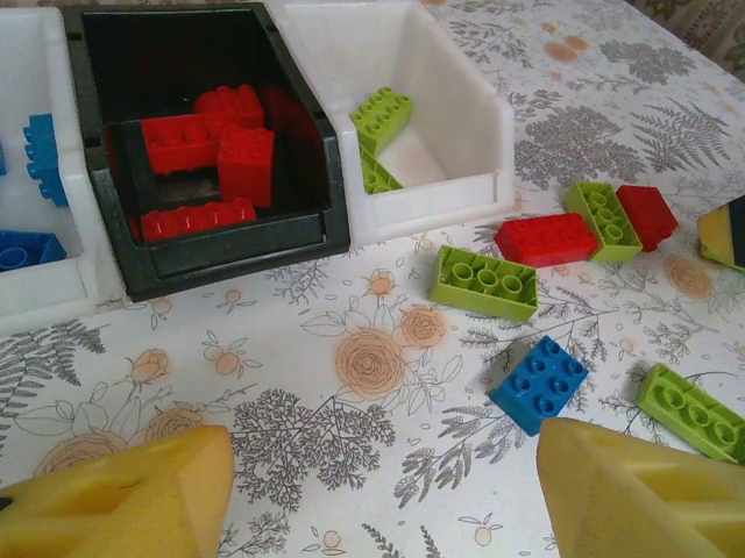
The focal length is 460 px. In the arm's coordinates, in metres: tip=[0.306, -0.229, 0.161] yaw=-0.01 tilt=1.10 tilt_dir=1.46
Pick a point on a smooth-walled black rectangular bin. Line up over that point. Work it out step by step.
Smooth-walled black rectangular bin: pixel (143, 61)
Going straight down, the gripper lands at: (327, 539)
Gap right in the picture ≈ -0.143 m
Gap up in the picture ≈ 0.266 m
Picture right, in the arm's axes = (cos(yaw), sin(yaw)) = (cos(-0.01), sin(-0.01)) = (1.000, -0.010)
Picture up, in the arm's axes = (-sin(yaw), cos(yaw)) = (0.010, 1.000)
Move = gap right * picture right + gap up * picture up = -0.143 * (1.000, -0.010) + 0.266 * (0.010, 1.000) = (-0.140, 0.267) m
Goal = tip + move = (0.306, -0.229) + (-0.140, 0.267) = (0.166, 0.038) m
Length of the move = sqrt((-0.140)^2 + 0.267^2) = 0.301 m
Already lined up (within 0.02 m)? 0.301 >= 0.02, so no
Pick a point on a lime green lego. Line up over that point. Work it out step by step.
Lime green lego: pixel (671, 400)
Going straight down, the gripper lands at: (327, 539)
Gap right in the picture ≈ 0.203 m
Gap up in the picture ≈ 0.076 m
Picture right, in the arm's axes = (cos(yaw), sin(yaw)) = (cos(-0.01), sin(-0.01)) = (1.000, -0.010)
Picture up, in the arm's axes = (-sin(yaw), cos(yaw)) = (0.010, 1.000)
Move = gap right * picture right + gap up * picture up = 0.203 * (1.000, -0.010) + 0.076 * (0.010, 1.000) = (0.204, 0.074) m
Goal = tip + move = (0.306, -0.229) + (0.204, 0.074) = (0.510, -0.155) m
Length of the move = sqrt(0.204^2 + 0.074^2) = 0.217 m
Already lined up (within 0.02 m)? 0.217 >= 0.02, so no
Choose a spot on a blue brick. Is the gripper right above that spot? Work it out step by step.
Blue brick: pixel (539, 388)
Going straight down, the gripper lands at: (327, 539)
Gap right in the picture ≈ 0.109 m
Gap up in the picture ≈ 0.071 m
Picture right, in the arm's axes = (cos(yaw), sin(yaw)) = (cos(-0.01), sin(-0.01)) = (1.000, -0.010)
Picture up, in the arm's axes = (-sin(yaw), cos(yaw)) = (0.010, 1.000)
Move = gap right * picture right + gap up * picture up = 0.109 * (1.000, -0.010) + 0.071 * (0.010, 1.000) = (0.110, 0.070) m
Goal = tip + move = (0.306, -0.229) + (0.110, 0.070) = (0.416, -0.159) m
Length of the move = sqrt(0.110^2 + 0.070^2) = 0.130 m
Lined up (within 0.02 m)? 0.130 >= 0.02, so no
